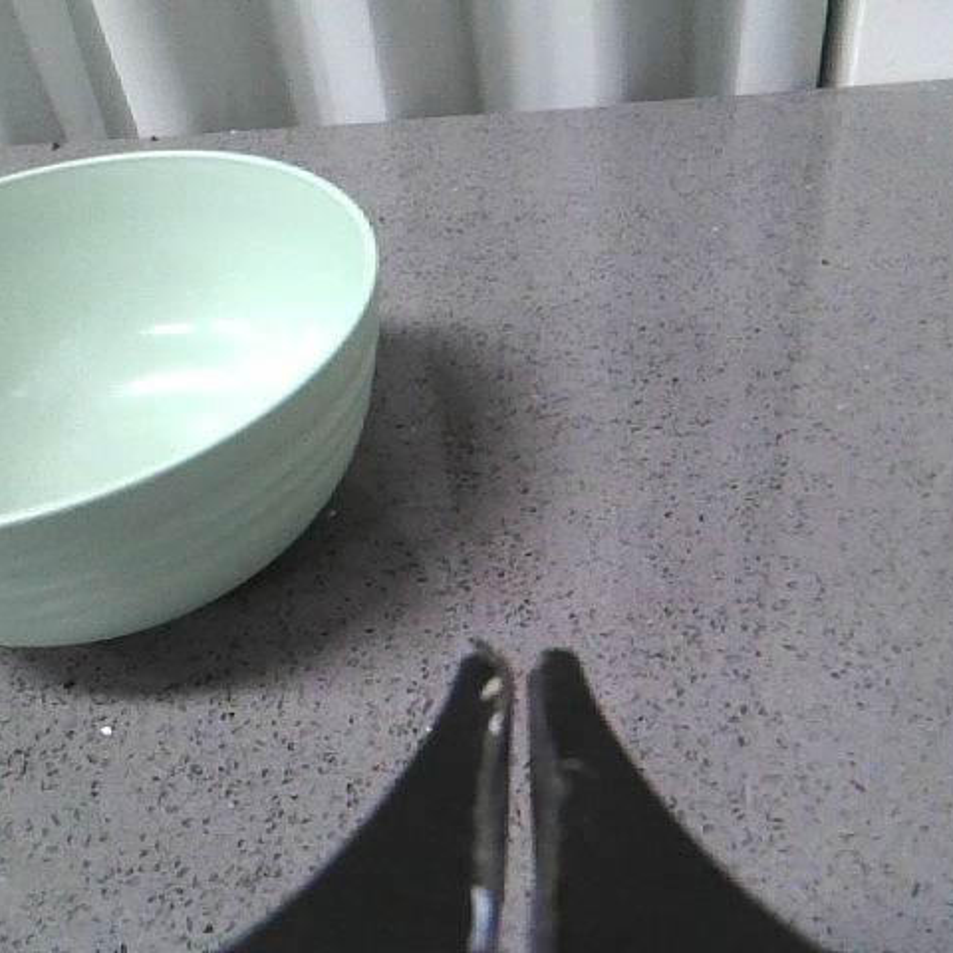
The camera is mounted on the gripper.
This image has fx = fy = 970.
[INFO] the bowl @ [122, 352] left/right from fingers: 15.1 cm to the left
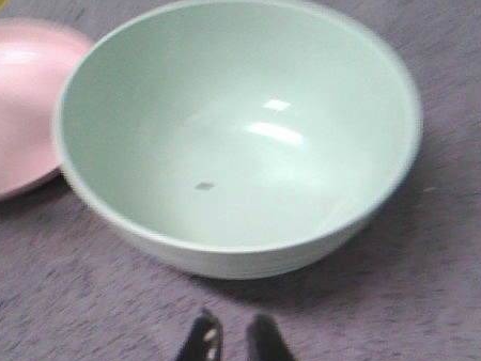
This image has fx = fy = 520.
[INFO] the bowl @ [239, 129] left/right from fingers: 1.0 cm to the right
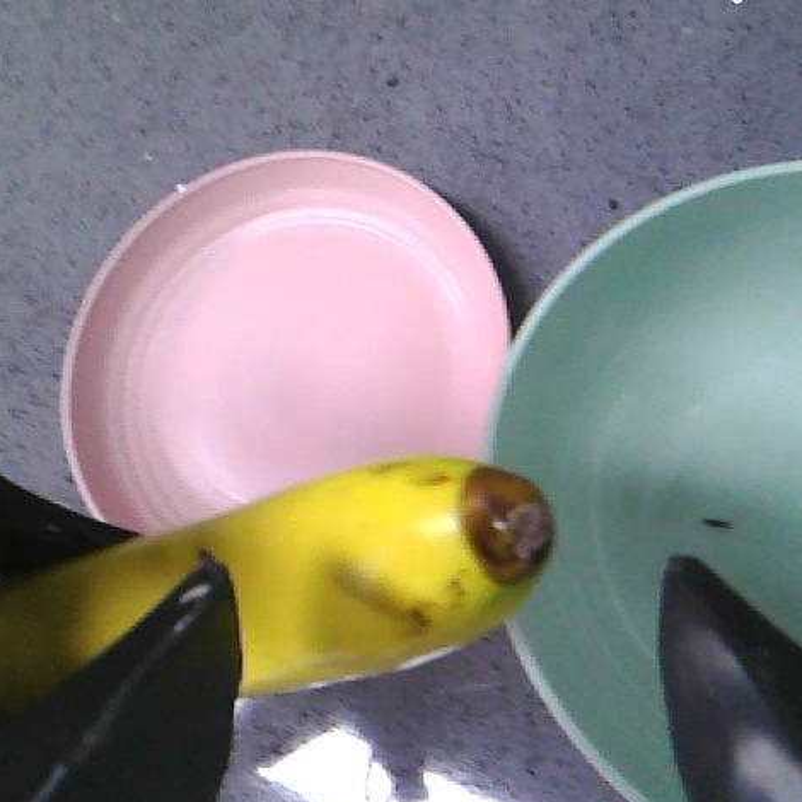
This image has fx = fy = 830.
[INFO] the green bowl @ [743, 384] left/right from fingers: 11.4 cm to the right
